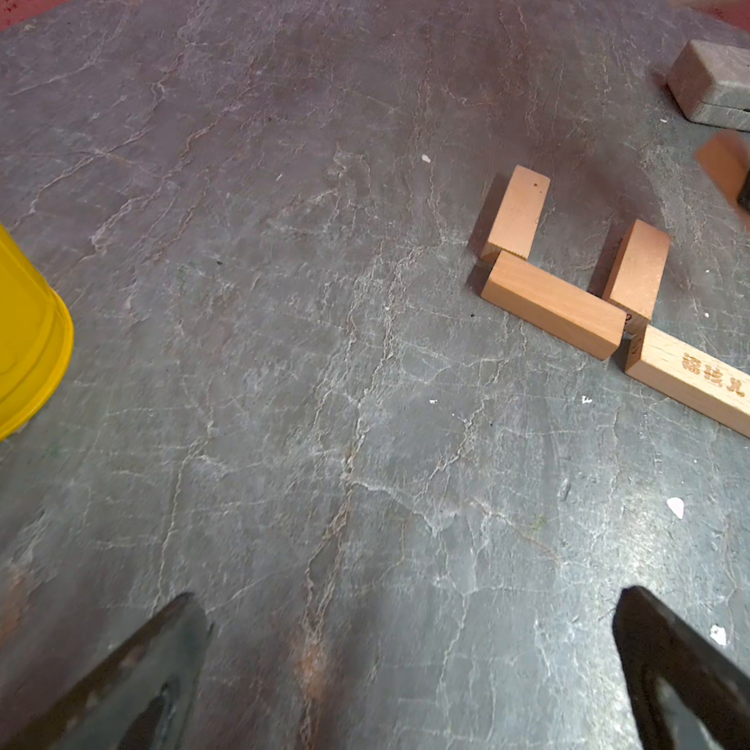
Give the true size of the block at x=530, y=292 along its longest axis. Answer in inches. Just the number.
3.0
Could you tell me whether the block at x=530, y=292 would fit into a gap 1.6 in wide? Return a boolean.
True
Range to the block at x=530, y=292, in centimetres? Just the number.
22.8
